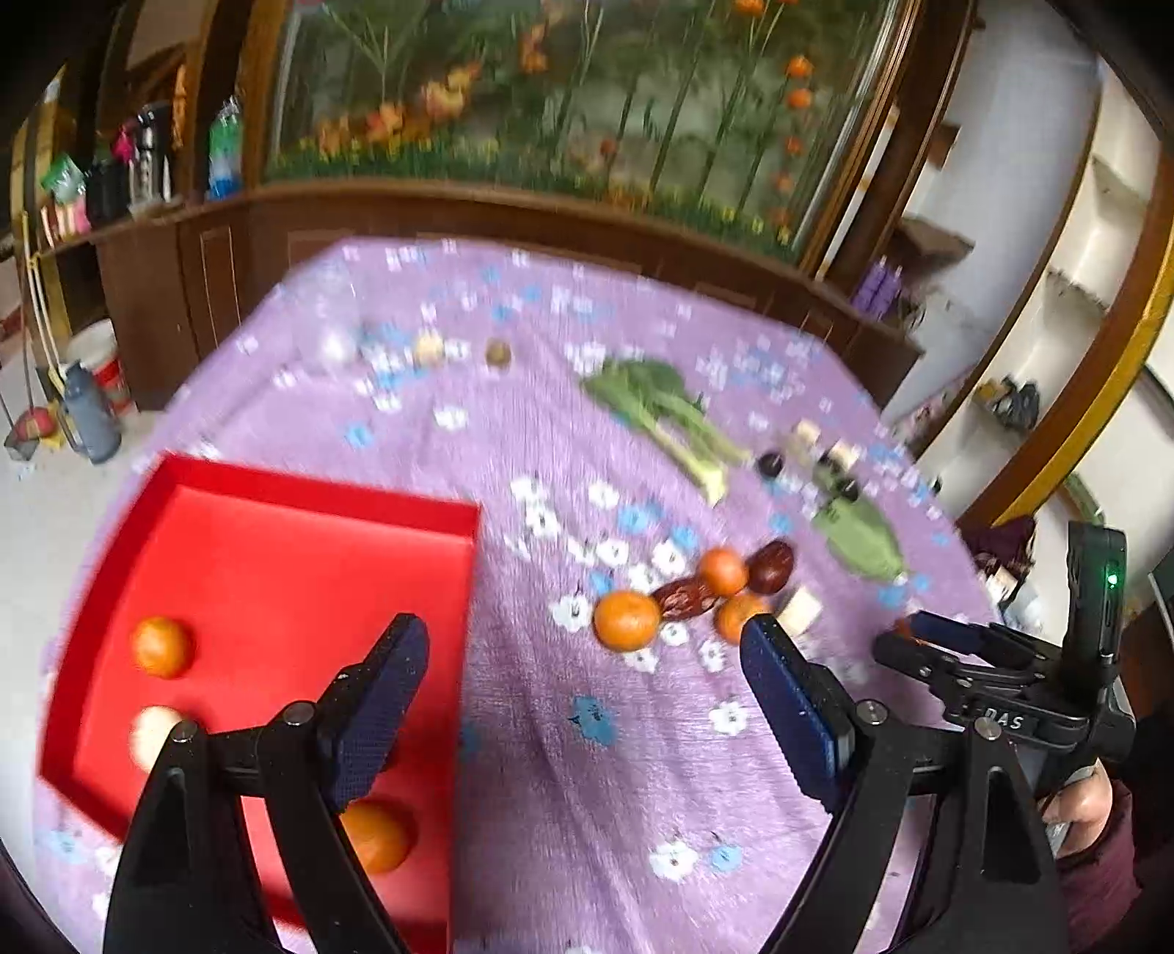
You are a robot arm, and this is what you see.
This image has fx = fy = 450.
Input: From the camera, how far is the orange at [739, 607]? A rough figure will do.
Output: About 0.26 m
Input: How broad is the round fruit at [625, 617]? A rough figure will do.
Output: About 0.04 m
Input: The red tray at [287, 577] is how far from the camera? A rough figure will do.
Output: About 0.21 m
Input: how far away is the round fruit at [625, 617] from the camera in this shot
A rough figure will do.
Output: About 0.23 m
